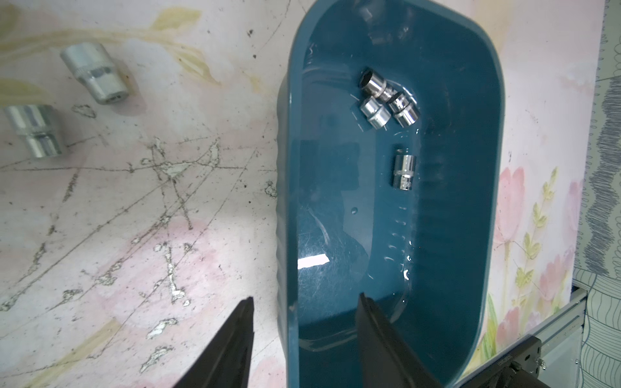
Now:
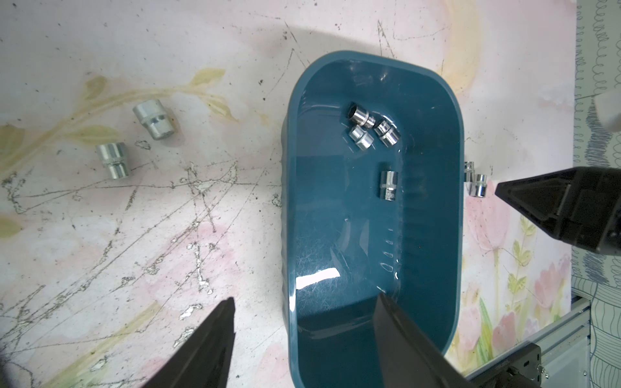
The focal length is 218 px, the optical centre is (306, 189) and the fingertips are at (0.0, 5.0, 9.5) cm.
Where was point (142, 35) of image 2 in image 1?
out of view
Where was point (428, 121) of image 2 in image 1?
[455, 93]
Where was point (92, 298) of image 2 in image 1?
[20, 319]
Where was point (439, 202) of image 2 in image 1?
[465, 193]
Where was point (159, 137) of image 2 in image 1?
[105, 99]
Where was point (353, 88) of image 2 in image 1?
[368, 49]
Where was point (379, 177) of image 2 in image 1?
[393, 162]
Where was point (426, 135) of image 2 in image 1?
[449, 113]
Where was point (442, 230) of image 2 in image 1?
[467, 225]
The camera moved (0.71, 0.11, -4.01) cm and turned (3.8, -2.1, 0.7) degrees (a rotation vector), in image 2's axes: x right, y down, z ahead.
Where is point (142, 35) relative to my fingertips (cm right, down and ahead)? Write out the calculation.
Match in image 1: out of view, so can't triangulate
Depth ≈ 16.1 cm
Right of the camera ≈ -12.1 cm
Down from the camera ≈ -10.7 cm
From the fingertips = (right, down, depth) − fingertips = (-12.1, -10.7, 16.1) − (0.0, 5.0, 9.5) = (-12.1, -15.7, 6.6) cm
Between the fingers? no
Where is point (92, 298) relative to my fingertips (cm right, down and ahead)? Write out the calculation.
Match in image 1: (20, 319)
Lens distortion: small
Without the rotation = (20, 319) rotated by (-3.8, 2.1, -0.7) degrees = (31, 336)
Parallax in x = 31 − 92 = -61 px
Pixels from centre = 31 − 306 = -275 px
Depth = (focal length × move right − pixels from centre × move ahead) ÷ parallax = (218 × 0.71 − (-275) × (-4.01)) ÷ (-61) = (154.78 − 1102.75) ÷ (-61) = -947.97 ÷ (-61) = 15.5 cm
Right of the camera ≈ -15.2 cm
Down from the camera ≈ 7.3 cm
From the fingertips = (right, down, depth) − fingertips = (-15.2, 7.3, 15.5) − (0.0, 5.0, 9.5) = (-15.2, 2.3, 6.0) cm
Between the fingers? no
